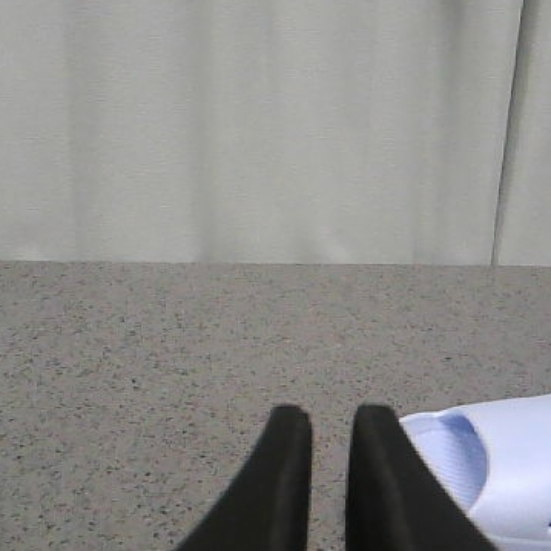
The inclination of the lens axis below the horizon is 25°.
